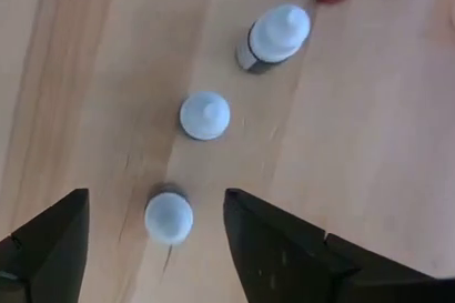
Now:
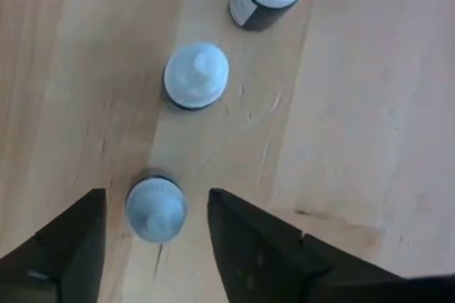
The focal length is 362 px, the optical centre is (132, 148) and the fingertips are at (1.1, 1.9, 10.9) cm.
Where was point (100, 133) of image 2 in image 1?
[125, 153]
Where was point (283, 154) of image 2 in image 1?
[276, 177]
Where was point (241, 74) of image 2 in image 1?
[244, 109]
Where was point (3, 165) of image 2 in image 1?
[43, 177]
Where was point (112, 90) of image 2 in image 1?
[137, 118]
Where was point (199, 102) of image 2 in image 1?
[206, 136]
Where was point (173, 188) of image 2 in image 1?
[183, 202]
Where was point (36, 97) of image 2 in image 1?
[73, 122]
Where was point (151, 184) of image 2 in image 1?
[165, 198]
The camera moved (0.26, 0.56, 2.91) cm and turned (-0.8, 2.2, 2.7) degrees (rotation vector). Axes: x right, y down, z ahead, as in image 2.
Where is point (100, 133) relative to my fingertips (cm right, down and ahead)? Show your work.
Same point in image 1: (125, 153)
Lens distortion: small
With the camera's turn undone = (125, 153) rotated by (0.8, -2.2, -2.7) degrees = (111, 149)
Shift in y = 149 - 133 = 16 px
Pixels from centre = 149 - 148 = 1 px
Depth = (focal length × move down - pixels from centre × move ahead) / shift = (362 × 0.56 - 1 × 2.91) / 16 = (202.72 - 2.91) / 16 = 199.81 / 16 = 12.5 cm
Right of the camera = (x - centre x) × depth / focal length = (100 - 132) × 12.5 / 362 = -1.1 cm
Down from the camera = (y - centre y) × depth / focal length = (133 - 148) × 12.5 / 362 = -0.5 cm
Offset = (right, down, depth) - fingertips = (-1.1, -0.5, 12.5) - (1.1, 1.9, 10.9) = (-2.2, -2.4, 1.6) cm
Would closing now pinch that exact spot? no
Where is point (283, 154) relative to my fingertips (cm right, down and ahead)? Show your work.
Same point in image 1: (276, 177)
Lens distortion: small
With the camera's turn undone = (276, 177) rotated by (0.8, -2.2, -2.7) degrees = (261, 165)
Shift in x = 261 - 283 = -22 px
Pixels from centre = 261 - 132 = 129 px
Depth = (focal length × move right - pixels from centre × move ahead) / shift = (362 × 0.26 - 129 × 2.91) / (-22) = (94.12 - 375.39) / (-22) = -281.27 / (-22) = 12.8 cm
Right of the camera = (x - centre x) × depth / focal length = (283 - 132) × 12.8 / 362 = 5.3 cm
Down from the camera = (y - centre y) × depth / focal length = (154 - 148) × 12.8 / 362 = 0.2 cm
Offset = (right, down, depth) - fingertips = (5.3, 0.2, 12.8) - (1.1, 1.9, 10.9) = (4.2, -1.7, 1.9) cm
Would closing now pinch that exact spot? no
